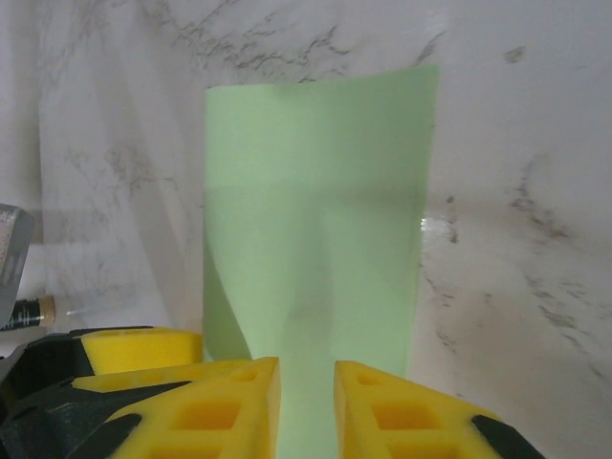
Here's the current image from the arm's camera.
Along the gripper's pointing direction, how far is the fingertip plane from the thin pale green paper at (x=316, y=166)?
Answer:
Roughly 0.060 meters
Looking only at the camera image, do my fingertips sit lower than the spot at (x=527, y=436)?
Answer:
No
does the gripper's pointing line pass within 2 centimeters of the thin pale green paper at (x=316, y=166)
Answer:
No
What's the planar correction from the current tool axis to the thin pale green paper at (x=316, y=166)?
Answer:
Right 0.002 meters, then up 0.038 meters
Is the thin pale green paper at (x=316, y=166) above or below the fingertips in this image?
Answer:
Above
